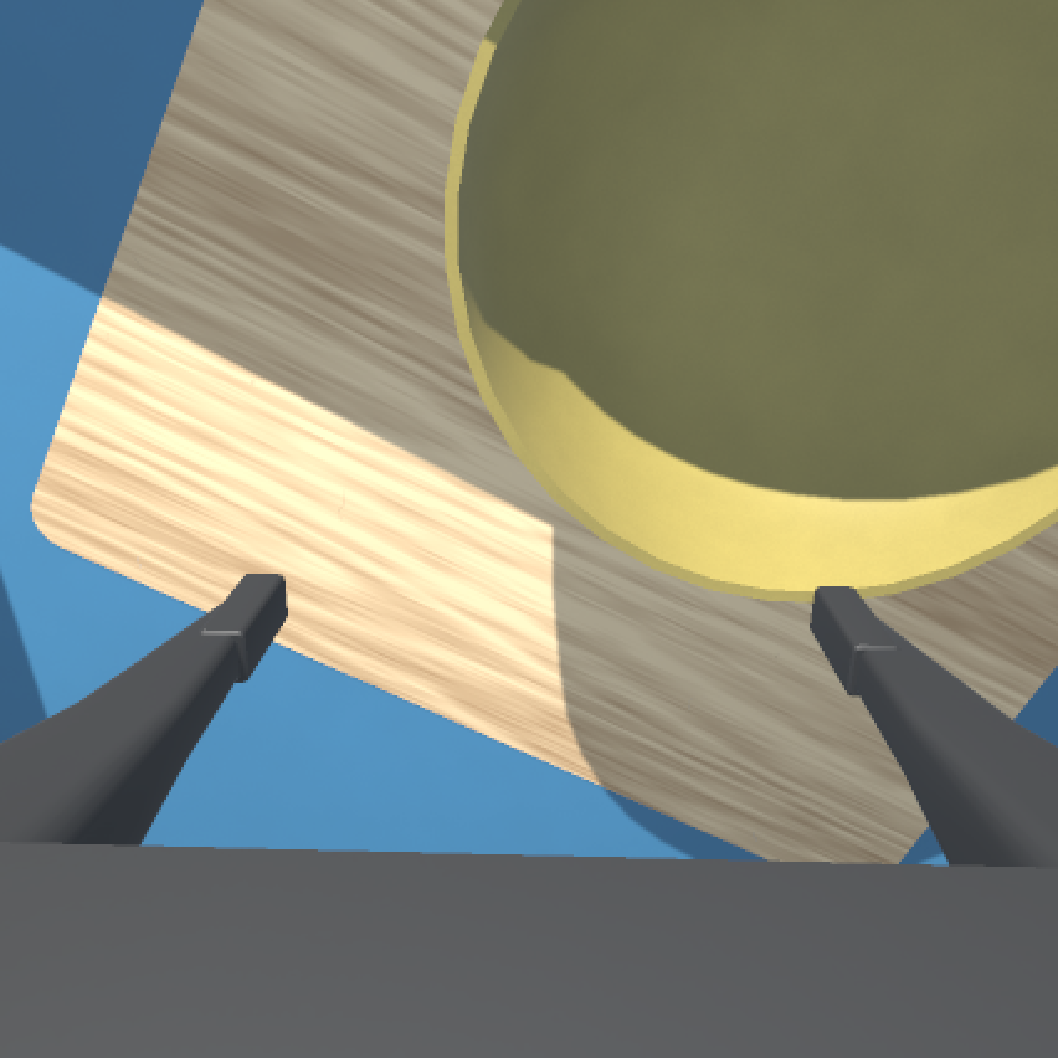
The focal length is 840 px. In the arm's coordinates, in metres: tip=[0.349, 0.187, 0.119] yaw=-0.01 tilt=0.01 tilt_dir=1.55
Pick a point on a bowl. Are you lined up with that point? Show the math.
Bowl: at (850, 207)
Where the gripper would land: (551, 461)
Error right in the image ≈ 0.083 m
Error up in the image ≈ 0.080 m
Image right, in the arm's axes = (cos(yaw), sin(yaw)) = (cos(-0.01), sin(-0.01)) = (1.000, -0.010)
Image up, in the arm's axes = (-sin(yaw), cos(yaw)) = (0.010, 1.000)
Move = error right · image right + error up · image up = 0.083 · (1.000, -0.010) + 0.080 · (0.010, 1.000) = (0.084, 0.079) m
Goal = tip + move = (0.349, 0.187) + (0.084, 0.079) = (0.433, 0.266) m
Distance to move = √(0.084² + 0.079²) = 0.115 m
Lined up (within 0.02 m)? 0.115 ≥ 0.02, so no
